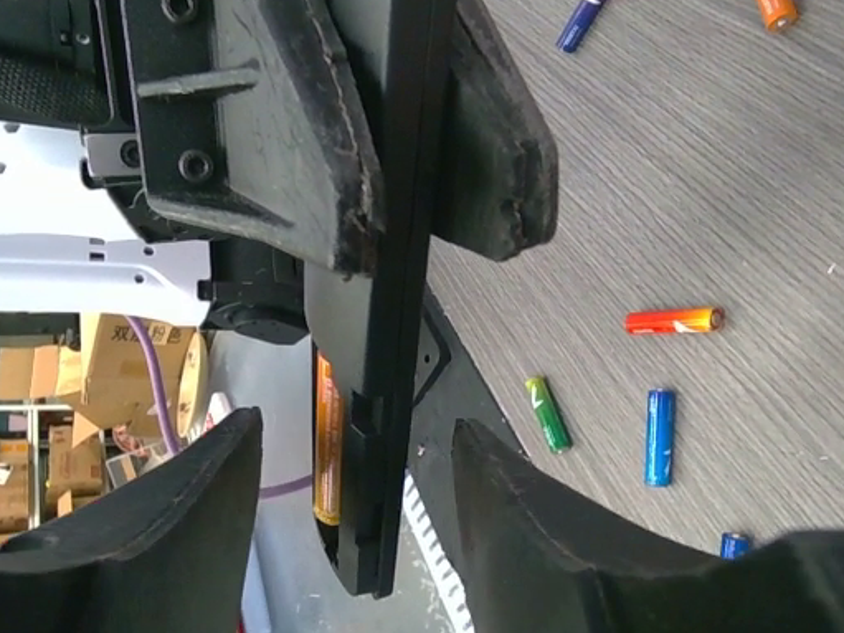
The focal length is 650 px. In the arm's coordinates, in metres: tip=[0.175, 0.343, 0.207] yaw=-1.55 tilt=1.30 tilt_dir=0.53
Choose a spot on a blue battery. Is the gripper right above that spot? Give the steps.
Blue battery: pixel (659, 399)
Going straight down, the gripper lands at: (797, 428)
Offset right in the picture ≈ -0.053 m
Offset up in the picture ≈ 0.013 m
Picture right, in the arm's axes = (cos(yaw), sin(yaw)) = (cos(-1.55), sin(-1.55)) = (0.021, -1.000)
Picture up, in the arm's axes = (-sin(yaw), cos(yaw)) = (1.000, 0.021)
Move = offset right * picture right + offset up * picture up = -0.053 * (0.021, -1.000) + 0.013 * (1.000, 0.021) = (0.012, 0.053) m
Goal = tip + move = (0.175, 0.343) + (0.012, 0.053) = (0.187, 0.396) m
Distance to move = sqrt(0.012^2 + 0.053^2) = 0.054 m
Lined up (within 0.02 m)? 0.054 >= 0.02, so no
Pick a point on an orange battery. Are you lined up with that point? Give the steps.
Orange battery: pixel (701, 319)
Going straight down, the gripper lands at: (797, 428)
Offset right in the picture ≈ -0.029 m
Offset up in the picture ≈ 0.045 m
Picture right, in the arm's axes = (cos(yaw), sin(yaw)) = (cos(-1.55), sin(-1.55)) = (0.021, -1.000)
Picture up, in the arm's axes = (-sin(yaw), cos(yaw)) = (1.000, 0.021)
Move = offset right * picture right + offset up * picture up = -0.029 * (0.021, -1.000) + 0.045 * (1.000, 0.021) = (0.044, 0.030) m
Goal = tip + move = (0.175, 0.343) + (0.044, 0.030) = (0.219, 0.373) m
Distance to move = sqrt(0.044^2 + 0.030^2) = 0.053 m
Lined up (within 0.02 m)? 0.053 >= 0.02, so no
